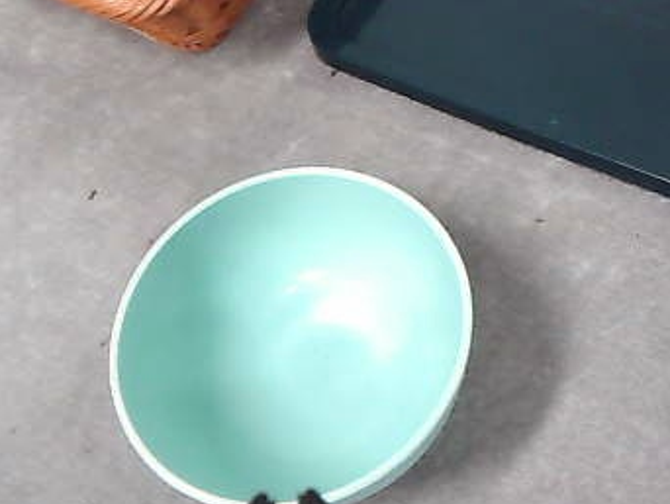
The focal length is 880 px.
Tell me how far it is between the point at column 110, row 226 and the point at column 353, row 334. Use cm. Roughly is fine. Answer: 13
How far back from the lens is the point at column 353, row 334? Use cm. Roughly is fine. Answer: 34
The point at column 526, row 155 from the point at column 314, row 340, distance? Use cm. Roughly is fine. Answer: 11
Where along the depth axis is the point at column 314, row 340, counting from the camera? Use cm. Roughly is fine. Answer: 34
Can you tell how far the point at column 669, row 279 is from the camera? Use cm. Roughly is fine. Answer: 32
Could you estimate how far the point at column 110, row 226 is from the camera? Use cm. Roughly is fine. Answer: 39
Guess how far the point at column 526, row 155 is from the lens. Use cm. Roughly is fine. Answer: 35
